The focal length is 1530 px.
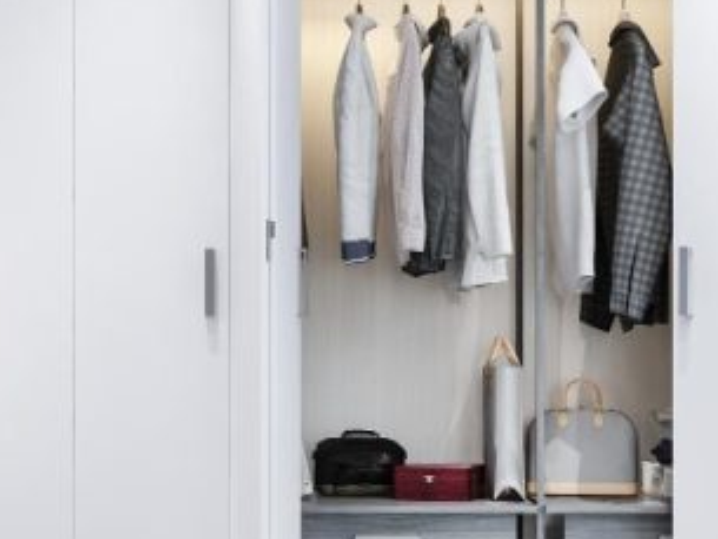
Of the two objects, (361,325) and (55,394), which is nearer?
(55,394)

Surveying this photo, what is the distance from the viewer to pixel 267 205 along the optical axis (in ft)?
12.3

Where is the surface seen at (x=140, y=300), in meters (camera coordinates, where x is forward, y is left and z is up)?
(4.01, 0.58, -0.08)

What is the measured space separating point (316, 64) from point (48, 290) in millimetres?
1225

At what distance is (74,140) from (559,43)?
141cm

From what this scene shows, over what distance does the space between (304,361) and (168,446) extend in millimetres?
802

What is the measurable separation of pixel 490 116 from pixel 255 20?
34.0 inches

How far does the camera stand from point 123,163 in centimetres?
403

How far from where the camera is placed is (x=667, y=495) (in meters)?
4.24

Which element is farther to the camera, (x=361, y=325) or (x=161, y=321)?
(x=361, y=325)

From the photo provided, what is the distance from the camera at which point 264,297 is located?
3.72 metres

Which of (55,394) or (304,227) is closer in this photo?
(55,394)

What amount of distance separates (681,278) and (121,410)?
59.0 inches

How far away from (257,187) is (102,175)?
19.8 inches

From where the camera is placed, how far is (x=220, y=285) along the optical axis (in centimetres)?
400

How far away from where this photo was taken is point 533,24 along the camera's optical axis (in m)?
4.76

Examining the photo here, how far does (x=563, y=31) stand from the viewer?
4.38m

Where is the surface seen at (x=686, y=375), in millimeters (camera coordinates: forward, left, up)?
(3997, -847, -277)

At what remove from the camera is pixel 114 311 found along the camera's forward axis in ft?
13.1

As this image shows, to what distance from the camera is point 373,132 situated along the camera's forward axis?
4.36m

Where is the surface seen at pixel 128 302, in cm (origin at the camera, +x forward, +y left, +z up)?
(400, 61, -9)
